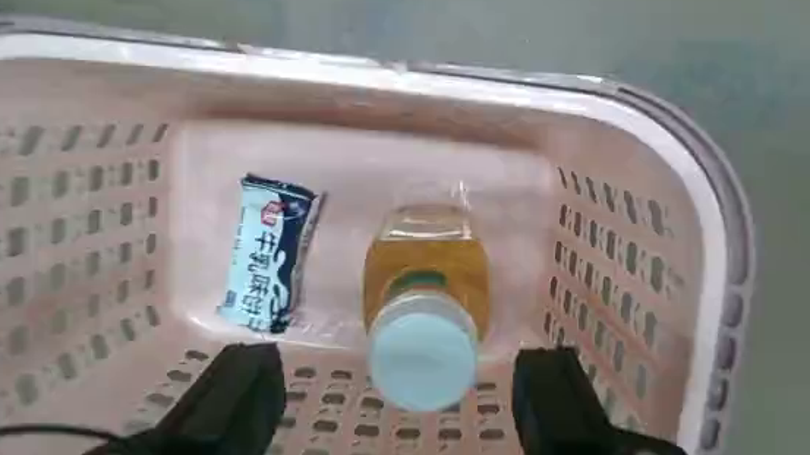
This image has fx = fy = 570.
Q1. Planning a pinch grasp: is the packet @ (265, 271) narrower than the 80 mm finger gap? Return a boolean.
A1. True

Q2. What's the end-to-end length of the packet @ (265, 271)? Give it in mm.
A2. 89 mm

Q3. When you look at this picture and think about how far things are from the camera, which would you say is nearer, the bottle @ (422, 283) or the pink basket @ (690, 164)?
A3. The pink basket

